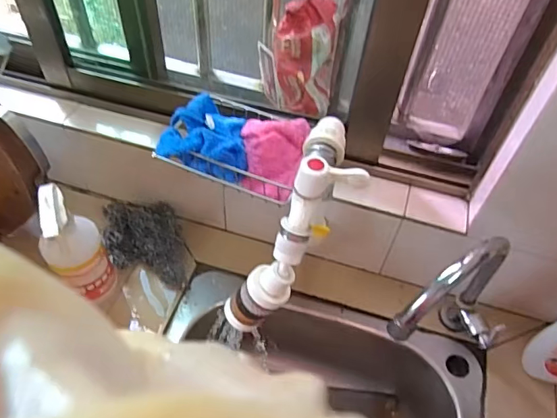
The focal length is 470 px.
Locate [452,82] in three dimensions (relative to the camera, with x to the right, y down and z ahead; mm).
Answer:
(452, -328, 1233)

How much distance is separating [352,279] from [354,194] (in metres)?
0.160

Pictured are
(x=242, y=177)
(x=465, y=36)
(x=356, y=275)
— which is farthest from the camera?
(x=465, y=36)

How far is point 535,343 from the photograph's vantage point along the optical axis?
60.7cm

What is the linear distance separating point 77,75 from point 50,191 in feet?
0.780

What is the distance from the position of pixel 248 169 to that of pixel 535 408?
467 mm

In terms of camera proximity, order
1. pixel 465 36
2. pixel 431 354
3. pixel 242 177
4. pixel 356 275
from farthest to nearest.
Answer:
pixel 465 36 > pixel 356 275 > pixel 431 354 > pixel 242 177

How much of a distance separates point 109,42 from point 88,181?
0.237m

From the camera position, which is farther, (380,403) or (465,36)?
(465,36)

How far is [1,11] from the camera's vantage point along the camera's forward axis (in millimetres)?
813

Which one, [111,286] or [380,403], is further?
[380,403]

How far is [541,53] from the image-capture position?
1.597 ft

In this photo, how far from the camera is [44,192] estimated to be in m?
0.521

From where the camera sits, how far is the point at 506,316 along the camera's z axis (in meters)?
0.674

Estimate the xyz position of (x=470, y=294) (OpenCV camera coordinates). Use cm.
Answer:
(24.6, 10.9, 61.0)

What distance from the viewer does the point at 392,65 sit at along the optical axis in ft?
1.746

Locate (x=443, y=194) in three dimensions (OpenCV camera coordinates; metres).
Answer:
(0.217, -0.019, 0.627)

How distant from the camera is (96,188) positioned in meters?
0.778

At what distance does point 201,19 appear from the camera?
0.685m

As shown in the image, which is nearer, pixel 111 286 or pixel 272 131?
pixel 272 131

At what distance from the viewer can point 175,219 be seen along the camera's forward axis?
0.706m

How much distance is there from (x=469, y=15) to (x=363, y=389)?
86.8 centimetres

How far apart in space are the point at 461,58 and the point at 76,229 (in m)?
1.010
